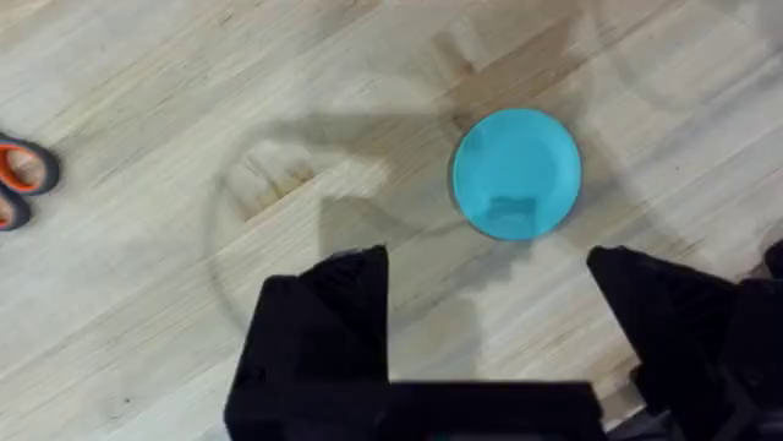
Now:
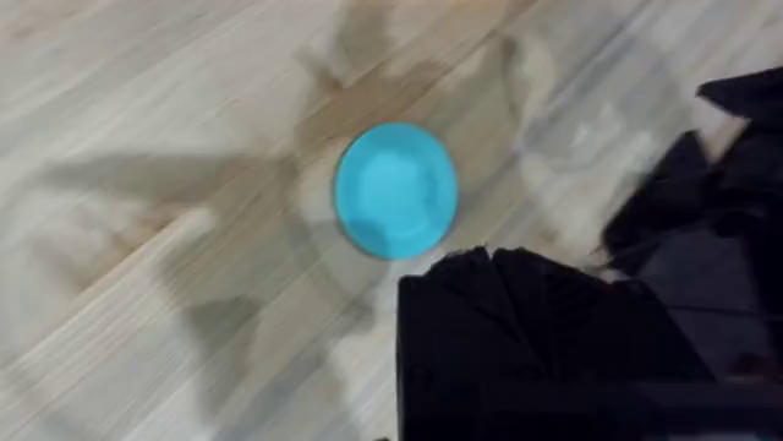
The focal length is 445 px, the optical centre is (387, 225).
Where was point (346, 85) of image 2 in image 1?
[478, 68]
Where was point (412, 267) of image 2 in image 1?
[519, 250]
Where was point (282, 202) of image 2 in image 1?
[403, 172]
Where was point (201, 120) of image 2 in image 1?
[346, 94]
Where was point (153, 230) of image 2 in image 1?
[299, 182]
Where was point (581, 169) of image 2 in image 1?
[745, 176]
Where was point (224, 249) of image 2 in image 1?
[350, 205]
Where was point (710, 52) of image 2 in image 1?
out of view
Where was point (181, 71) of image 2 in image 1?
[336, 52]
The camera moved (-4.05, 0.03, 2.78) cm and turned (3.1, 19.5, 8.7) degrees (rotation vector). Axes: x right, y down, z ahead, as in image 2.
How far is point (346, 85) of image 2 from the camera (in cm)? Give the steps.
Same point in image 1: (478, 68)
Lens distortion: small
Without the rotation = (478, 68) rotated by (-3.1, -19.5, -8.7) degrees = (303, 95)
Disparity in x = 303 - 346 = -43 px
Pixels from centre = 303 - 387 = -84 px
Depth = (focal length * move right - pixels from centre * move ahead) / disparity = (445 * (-4.05) - (-84) * 2.78) / (-43) = (-1802.25 - (-233.52)) / (-43) = -1568.73 / (-43) = 36.5 cm
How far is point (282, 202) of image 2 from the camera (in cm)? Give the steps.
Same point in image 1: (403, 172)
Lens distortion: small
Without the rotation = (403, 172) rotated by (-3.1, -19.5, -8.7) degrees = (241, 204)
Disparity in x = 241 - 282 = -41 px
Pixels from centre = 241 - 387 = -146 px
Depth = (focal length * move right - pixels from centre * move ahead) / disparity = (445 * (-4.05) - (-146) * 2.78) / (-41) = (-1802.25 - (-405.88)) / (-41) = -1396.37 / (-41) = 34.1 cm
